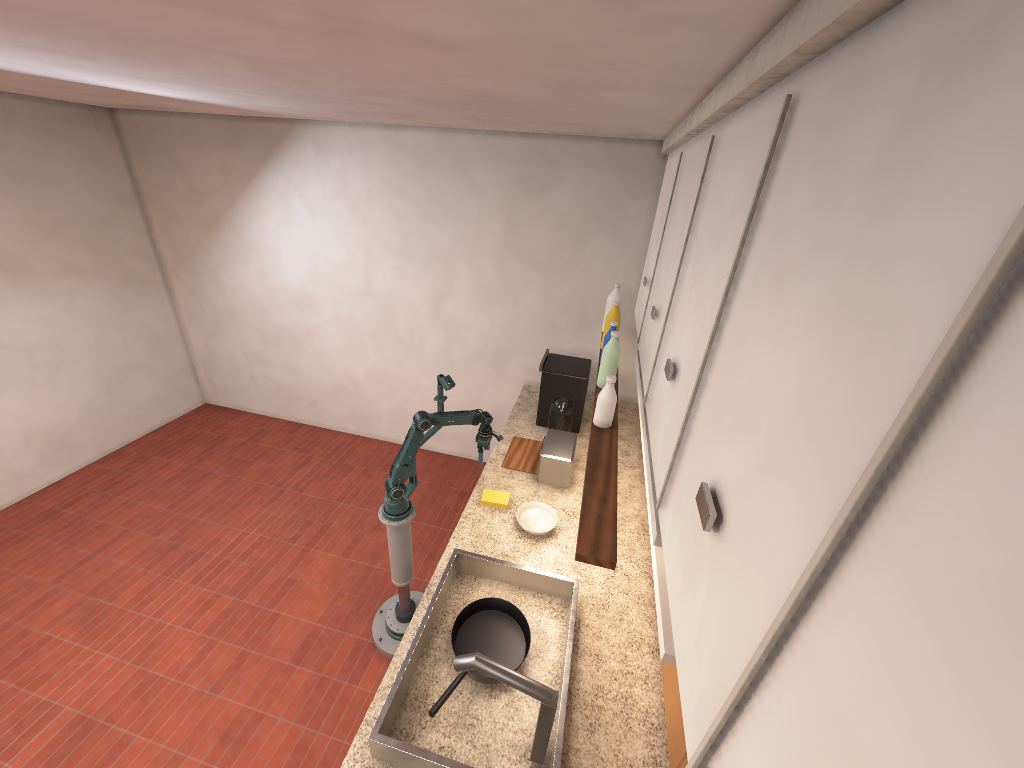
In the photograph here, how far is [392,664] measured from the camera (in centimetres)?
135.5

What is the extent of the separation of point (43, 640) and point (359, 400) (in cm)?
231.3

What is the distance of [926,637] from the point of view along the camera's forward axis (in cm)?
26.6

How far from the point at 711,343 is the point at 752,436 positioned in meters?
0.301

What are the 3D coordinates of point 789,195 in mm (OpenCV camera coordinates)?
(415, -282, 598)

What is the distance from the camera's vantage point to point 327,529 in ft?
9.653

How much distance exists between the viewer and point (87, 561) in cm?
258.2

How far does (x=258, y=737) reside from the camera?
1860 millimetres

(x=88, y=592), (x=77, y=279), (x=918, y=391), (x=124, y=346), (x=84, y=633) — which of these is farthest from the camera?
(x=124, y=346)

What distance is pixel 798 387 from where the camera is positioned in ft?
1.574

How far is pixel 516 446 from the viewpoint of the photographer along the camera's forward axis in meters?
2.479

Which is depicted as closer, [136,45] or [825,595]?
[825,595]

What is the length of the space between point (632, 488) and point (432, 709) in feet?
4.732

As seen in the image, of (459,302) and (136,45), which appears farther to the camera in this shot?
(459,302)

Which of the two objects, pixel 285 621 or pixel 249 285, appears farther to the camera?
pixel 249 285

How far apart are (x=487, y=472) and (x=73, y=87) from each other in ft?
9.916

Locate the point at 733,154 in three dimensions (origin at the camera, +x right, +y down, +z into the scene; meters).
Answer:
(0.524, -0.543, 0.947)

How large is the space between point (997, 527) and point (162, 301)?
5026 mm

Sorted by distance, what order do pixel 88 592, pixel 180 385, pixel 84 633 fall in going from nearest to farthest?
pixel 84 633 → pixel 88 592 → pixel 180 385

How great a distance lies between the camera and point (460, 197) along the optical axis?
109.52 inches

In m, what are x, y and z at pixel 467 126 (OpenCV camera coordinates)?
(-0.274, -1.588, 2.466)

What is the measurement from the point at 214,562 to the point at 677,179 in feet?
11.582

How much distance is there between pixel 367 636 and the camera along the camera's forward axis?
2293 millimetres
